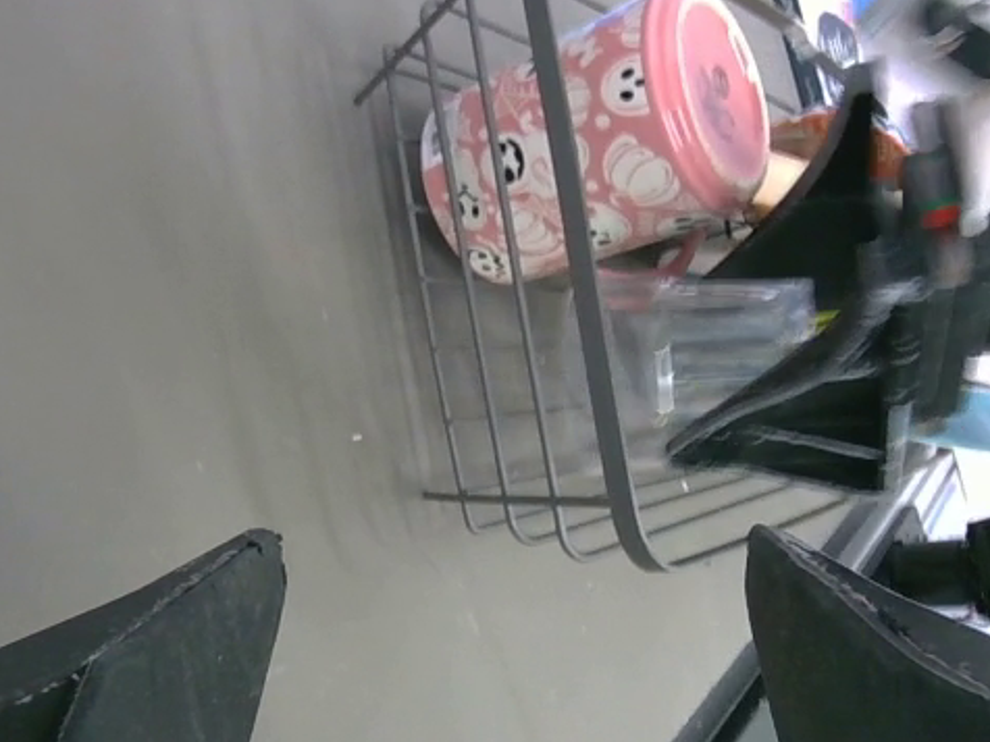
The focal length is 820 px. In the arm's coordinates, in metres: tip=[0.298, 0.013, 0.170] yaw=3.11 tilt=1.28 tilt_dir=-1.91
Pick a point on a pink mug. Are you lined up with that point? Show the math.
Pink mug: at (664, 88)
Spot straight below the gripper: (161, 602)
Error right in the image ≈ 0.090 m
Error up in the image ≈ 0.165 m
Image right, in the arm's axes = (cos(yaw), sin(yaw)) = (cos(3.11), sin(3.11)) = (-1.000, 0.032)
Image up, in the arm's axes = (-sin(yaw), cos(yaw)) = (-0.032, -1.000)
Move = error right * image right + error up * image up = 0.090 * (-1.000, 0.032) + 0.165 * (-0.032, -1.000) = (-0.095, -0.162) m
Target = tip + move = (0.298, 0.013) + (-0.095, -0.162) = (0.203, -0.149) m
Distance to move = sqrt((-0.095)^2 + (-0.162)^2) = 0.188 m
Lined up (within 0.02 m)? 0.188 >= 0.02, so no
